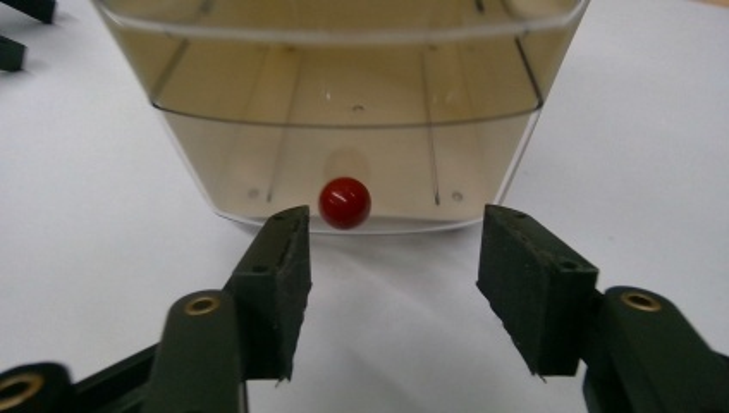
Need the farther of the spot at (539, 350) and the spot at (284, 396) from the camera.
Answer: The spot at (284, 396).
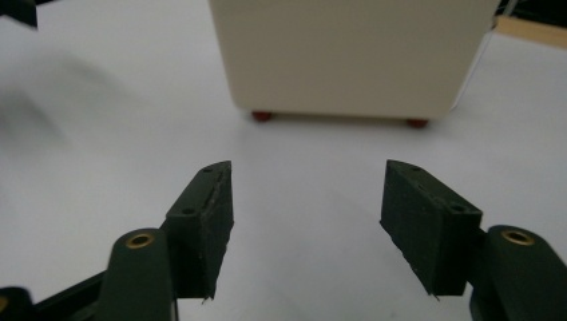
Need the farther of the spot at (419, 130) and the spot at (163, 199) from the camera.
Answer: The spot at (419, 130).
